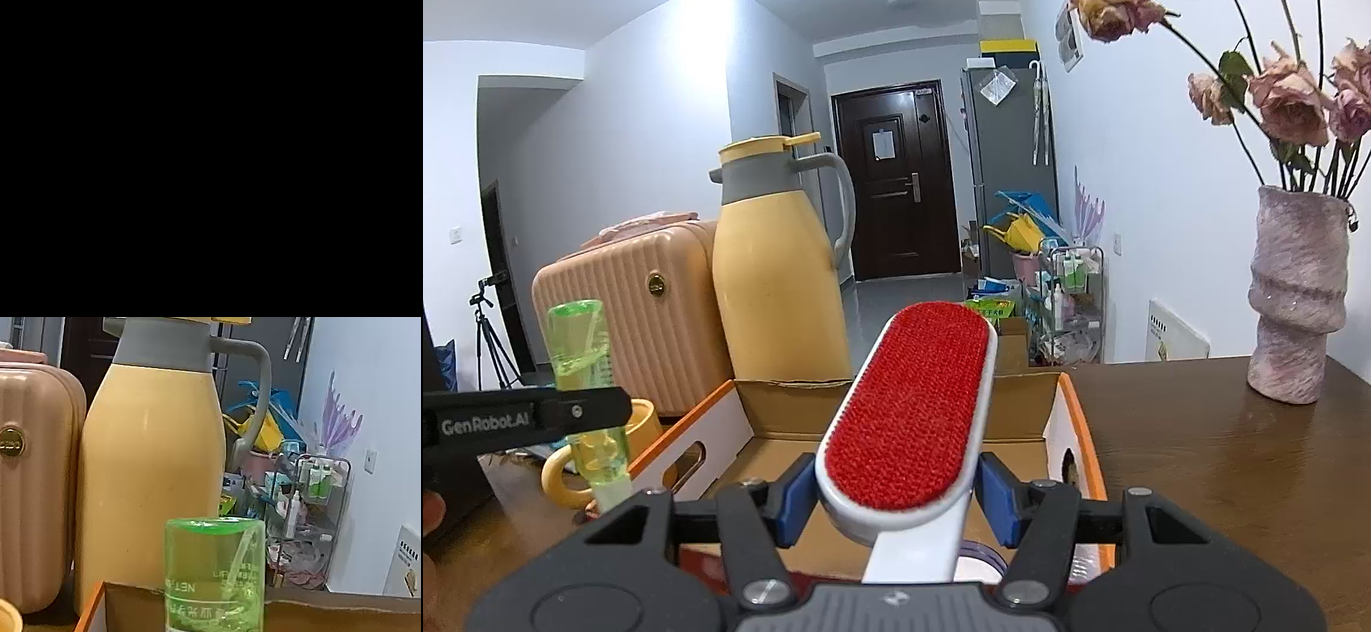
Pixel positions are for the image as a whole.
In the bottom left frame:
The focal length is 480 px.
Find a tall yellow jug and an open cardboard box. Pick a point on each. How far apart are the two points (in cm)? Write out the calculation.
Tall yellow jug: pixel (154, 471), depth ≈ 39.6 cm
Open cardboard box: pixel (346, 618), depth ≈ 41.5 cm
Gap in the image plane ≈ 21.2 cm
Depth gap = 41.5 − 39.6 = 1.9 cm
Distance = √(gap in the image plane² + depth gap²) = √(21.2² + 1.9²) = 21.3 cm
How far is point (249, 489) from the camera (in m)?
2.707
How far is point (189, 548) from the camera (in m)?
0.133
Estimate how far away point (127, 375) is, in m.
0.384
